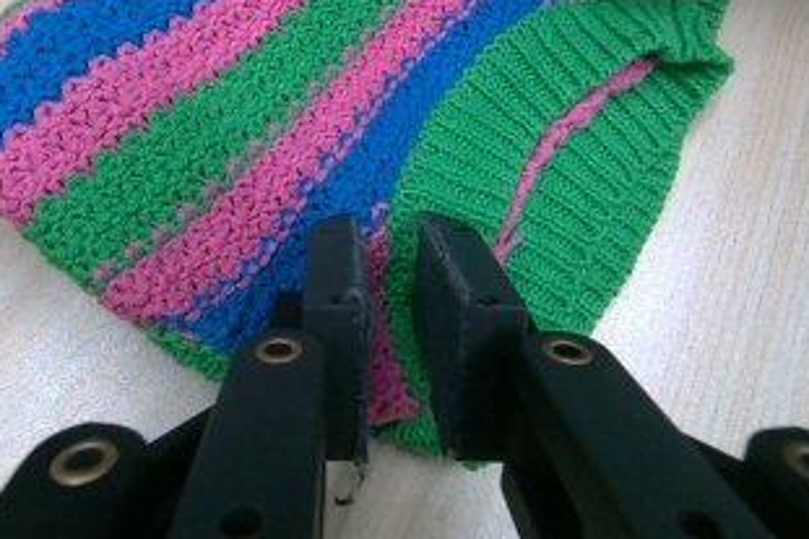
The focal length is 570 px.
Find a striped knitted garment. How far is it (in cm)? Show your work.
Position in the image: (274, 71)
Edges: (8, 10), (645, 236)
Span in pixels = sqrt((645 - 8)^2 + (236 - 10)^2) = 676 px
Real span ≈ 13.4 cm
Distance = focal length * real span / span in pixels = 570 * 13.4 / 676 = 11.3 cm
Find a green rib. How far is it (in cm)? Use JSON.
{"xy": [149, 178], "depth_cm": 9.1}
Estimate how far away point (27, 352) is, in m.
0.11
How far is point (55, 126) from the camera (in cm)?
9.0
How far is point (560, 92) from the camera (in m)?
0.13
